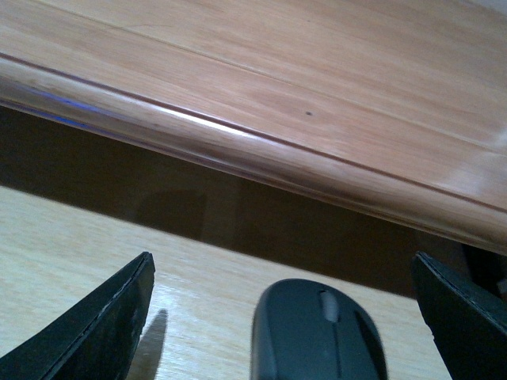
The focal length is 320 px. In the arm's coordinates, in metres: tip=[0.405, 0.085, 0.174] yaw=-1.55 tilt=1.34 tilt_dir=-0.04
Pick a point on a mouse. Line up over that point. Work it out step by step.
Mouse: at (317, 333)
Spot straight below the gripper: (233, 346)
Offset right in the image ≈ 0.029 m
Offset up in the image ≈ -0.004 m
Image right, in the arm's axes = (cos(yaw), sin(yaw)) = (cos(-1.55), sin(-1.55)) = (0.021, -1.000)
Image up, in the arm's axes = (-sin(yaw), cos(yaw)) = (1.000, 0.021)
Move = offset right · image right + offset up · image up = 0.029 · (0.021, -1.000) + (-0.004) · (1.000, 0.021) = (-0.003, -0.029) m
Target = tip + move = (0.405, 0.085) + (-0.003, -0.029) = (0.402, 0.056) m
Length of the move = √((-0.003)² + (-0.029)²) = 0.029 m
Lined up before the move (within 0.02 m)? 0.029 ≥ 0.02, so no
